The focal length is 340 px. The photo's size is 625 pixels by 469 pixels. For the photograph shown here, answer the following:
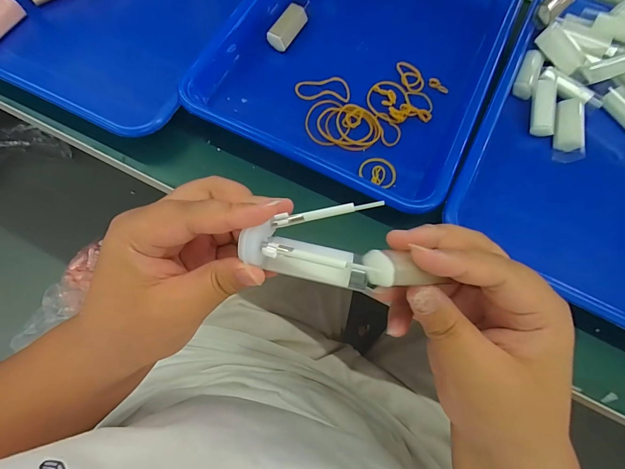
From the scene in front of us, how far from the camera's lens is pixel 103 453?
0.188 m

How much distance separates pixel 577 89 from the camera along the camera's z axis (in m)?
0.321

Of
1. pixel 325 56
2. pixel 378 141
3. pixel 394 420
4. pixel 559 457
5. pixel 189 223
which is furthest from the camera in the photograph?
pixel 394 420

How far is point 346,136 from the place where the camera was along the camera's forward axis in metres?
0.311

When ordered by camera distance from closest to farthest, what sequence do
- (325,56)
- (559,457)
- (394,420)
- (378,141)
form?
(559,457)
(378,141)
(325,56)
(394,420)

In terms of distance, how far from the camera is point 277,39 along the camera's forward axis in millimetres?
329

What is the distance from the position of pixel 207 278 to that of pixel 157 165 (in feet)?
0.580

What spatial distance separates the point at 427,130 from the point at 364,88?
77 millimetres

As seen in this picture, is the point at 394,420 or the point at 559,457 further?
the point at 394,420

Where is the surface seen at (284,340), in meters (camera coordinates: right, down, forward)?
(-0.036, 0.136, 0.435)

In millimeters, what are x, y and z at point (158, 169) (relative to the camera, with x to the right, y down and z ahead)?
(-145, -61, 317)

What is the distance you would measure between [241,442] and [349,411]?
0.191 metres

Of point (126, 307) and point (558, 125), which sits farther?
point (558, 125)

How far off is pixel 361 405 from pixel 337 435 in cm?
12.7

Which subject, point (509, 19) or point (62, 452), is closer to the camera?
point (62, 452)

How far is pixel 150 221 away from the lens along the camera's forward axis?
18.0 centimetres

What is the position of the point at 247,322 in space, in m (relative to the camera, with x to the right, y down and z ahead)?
(-0.084, 0.113, 0.434)

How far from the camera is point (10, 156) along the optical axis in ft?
3.591

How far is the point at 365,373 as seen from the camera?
0.470 m

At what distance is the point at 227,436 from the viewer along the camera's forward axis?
8.84 inches

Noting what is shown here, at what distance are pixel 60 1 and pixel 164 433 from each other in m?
0.436

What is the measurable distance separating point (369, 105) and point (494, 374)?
9.82 inches

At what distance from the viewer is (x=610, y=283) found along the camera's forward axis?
0.317 metres
